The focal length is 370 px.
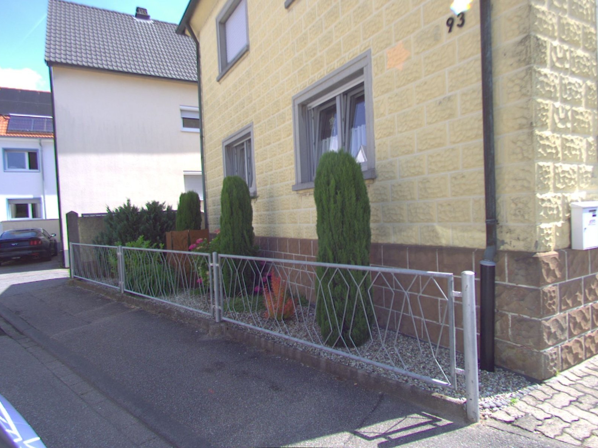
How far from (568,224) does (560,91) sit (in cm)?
103

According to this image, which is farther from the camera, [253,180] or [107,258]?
[107,258]

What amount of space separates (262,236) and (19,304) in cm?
502

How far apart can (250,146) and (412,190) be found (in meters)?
5.20

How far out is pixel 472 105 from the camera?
329 centimetres

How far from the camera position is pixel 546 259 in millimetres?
2796

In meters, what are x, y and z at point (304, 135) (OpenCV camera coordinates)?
(0.09, -1.37, 5.94)

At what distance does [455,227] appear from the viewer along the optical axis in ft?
11.5

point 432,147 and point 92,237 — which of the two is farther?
point 92,237

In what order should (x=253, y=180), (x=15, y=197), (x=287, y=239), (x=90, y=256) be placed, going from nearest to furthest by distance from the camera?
(x=287, y=239) → (x=253, y=180) → (x=90, y=256) → (x=15, y=197)

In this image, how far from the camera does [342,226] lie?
3727mm

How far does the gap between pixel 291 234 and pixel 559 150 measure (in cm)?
400

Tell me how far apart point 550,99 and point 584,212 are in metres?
0.93

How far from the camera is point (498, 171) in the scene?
306cm

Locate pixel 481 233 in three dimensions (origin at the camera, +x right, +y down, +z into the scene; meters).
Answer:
(1.58, 0.08, 3.24)

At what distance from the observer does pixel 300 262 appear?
589 centimetres

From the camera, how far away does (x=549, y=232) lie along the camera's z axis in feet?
9.42

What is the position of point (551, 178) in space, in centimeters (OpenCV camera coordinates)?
(196, -34, 290)

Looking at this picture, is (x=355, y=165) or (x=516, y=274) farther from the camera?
(x=355, y=165)

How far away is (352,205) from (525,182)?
4.89 ft

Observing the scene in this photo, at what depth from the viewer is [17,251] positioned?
13.6 m

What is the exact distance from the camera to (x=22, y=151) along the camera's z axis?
861 inches

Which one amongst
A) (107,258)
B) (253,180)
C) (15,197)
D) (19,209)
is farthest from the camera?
(19,209)
